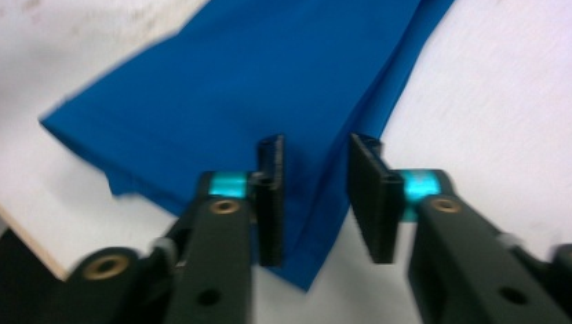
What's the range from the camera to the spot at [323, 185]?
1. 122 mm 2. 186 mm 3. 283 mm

1. 122 mm

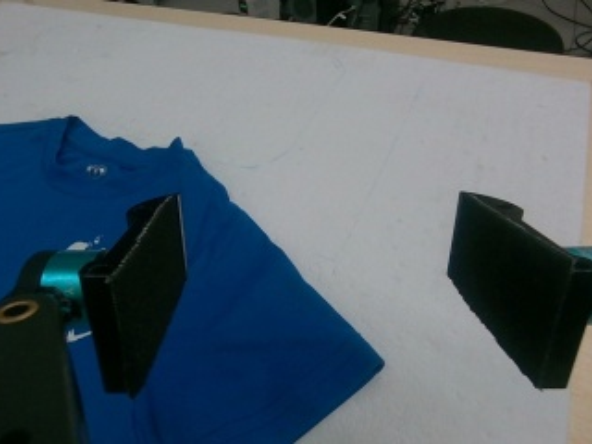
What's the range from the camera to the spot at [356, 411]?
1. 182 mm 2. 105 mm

1. 182 mm

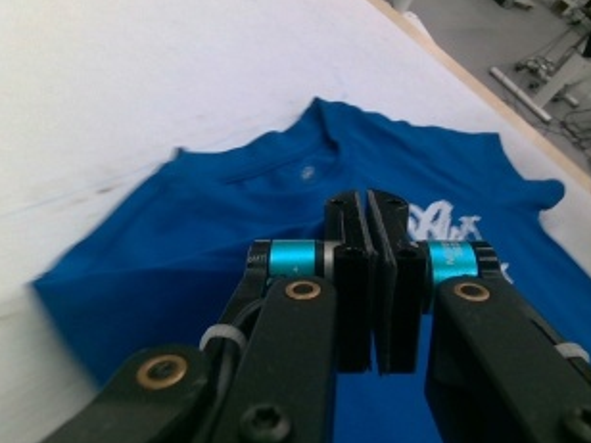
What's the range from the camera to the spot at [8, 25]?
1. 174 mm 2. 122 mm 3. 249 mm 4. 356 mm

3. 249 mm

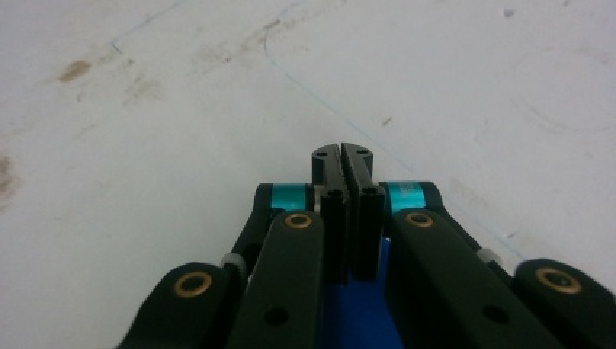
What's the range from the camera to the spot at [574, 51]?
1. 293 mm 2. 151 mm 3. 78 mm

2. 151 mm

